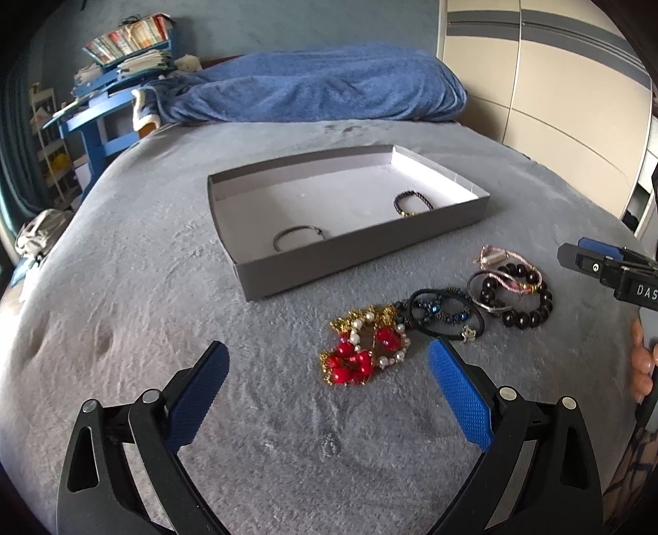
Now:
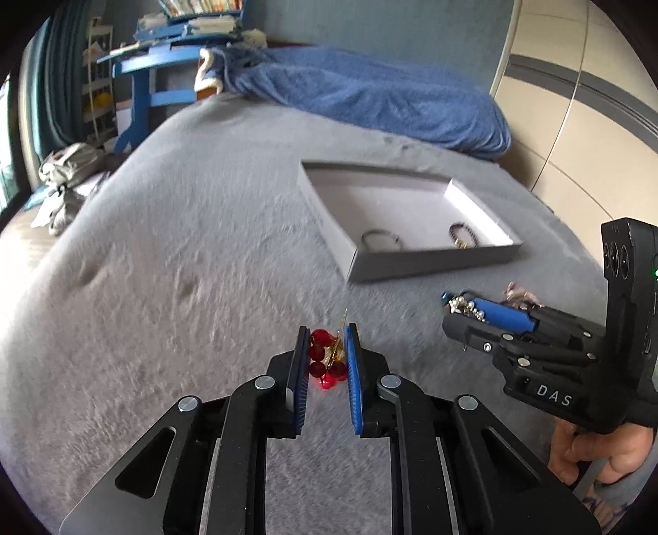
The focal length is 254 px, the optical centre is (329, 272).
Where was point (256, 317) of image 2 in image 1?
[154, 362]
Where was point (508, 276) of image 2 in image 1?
[478, 239]
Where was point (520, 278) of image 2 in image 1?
[496, 237]
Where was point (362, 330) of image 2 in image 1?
[264, 359]
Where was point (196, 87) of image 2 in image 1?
[136, 128]
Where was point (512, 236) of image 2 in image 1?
[476, 189]
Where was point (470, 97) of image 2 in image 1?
[412, 63]
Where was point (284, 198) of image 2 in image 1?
[197, 221]
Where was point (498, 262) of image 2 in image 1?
[464, 225]
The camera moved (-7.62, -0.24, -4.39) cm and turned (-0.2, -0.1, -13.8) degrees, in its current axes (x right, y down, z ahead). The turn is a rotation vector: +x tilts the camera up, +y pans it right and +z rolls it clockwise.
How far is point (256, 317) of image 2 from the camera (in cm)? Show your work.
In image 1: (154, 362)
Lens distortion: too large to triangulate
Depth by eye ≈ 17.8 cm
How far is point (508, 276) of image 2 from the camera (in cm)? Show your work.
In image 1: (478, 239)
Lens distortion: too large to triangulate
Depth by eye ≈ 28.8 cm
